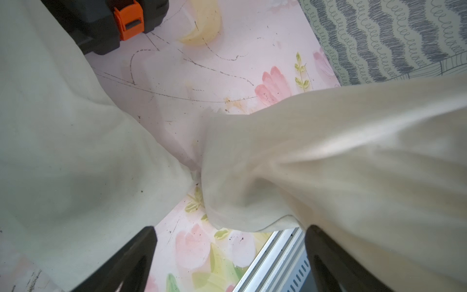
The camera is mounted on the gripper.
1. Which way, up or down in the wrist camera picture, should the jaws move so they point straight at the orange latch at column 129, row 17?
up
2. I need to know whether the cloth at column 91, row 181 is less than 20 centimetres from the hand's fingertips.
yes
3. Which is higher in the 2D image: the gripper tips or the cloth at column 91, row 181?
the cloth at column 91, row 181
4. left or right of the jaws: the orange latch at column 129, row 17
left
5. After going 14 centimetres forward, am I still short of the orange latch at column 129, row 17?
yes
